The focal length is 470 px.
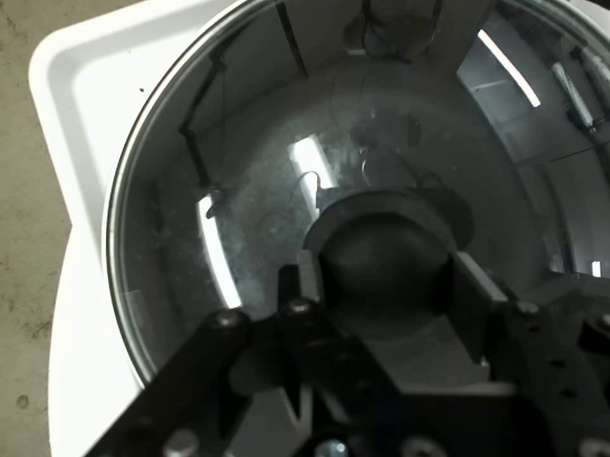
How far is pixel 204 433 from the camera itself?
0.297 feet

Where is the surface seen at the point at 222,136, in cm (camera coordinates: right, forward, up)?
(-4.1, 23.3, 4.6)

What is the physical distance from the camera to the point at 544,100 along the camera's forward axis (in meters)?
0.219

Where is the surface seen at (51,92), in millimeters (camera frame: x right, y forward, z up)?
(-171, 312, 92)

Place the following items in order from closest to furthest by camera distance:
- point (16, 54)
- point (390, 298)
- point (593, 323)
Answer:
1. point (593, 323)
2. point (390, 298)
3. point (16, 54)

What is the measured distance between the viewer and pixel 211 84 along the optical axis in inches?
8.76

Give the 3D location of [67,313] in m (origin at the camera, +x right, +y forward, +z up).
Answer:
(-0.182, 0.353, -0.065)

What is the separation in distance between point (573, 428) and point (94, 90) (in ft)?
1.104

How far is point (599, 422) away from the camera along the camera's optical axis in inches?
3.19

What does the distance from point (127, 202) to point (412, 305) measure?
0.143 m

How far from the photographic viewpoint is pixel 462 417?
0.091 metres

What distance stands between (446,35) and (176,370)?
193 millimetres

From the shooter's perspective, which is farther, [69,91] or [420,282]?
[69,91]

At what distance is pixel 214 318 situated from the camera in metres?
0.117

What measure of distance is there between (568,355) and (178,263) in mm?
181

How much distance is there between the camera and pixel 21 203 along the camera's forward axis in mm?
1120

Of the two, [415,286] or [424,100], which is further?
[424,100]

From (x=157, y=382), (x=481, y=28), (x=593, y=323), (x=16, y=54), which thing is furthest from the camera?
(x=16, y=54)

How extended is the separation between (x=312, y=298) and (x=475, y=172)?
0.462 ft

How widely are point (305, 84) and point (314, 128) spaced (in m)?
0.022

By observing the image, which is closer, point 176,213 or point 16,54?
point 176,213

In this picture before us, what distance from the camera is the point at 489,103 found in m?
0.227

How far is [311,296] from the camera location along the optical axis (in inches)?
5.22
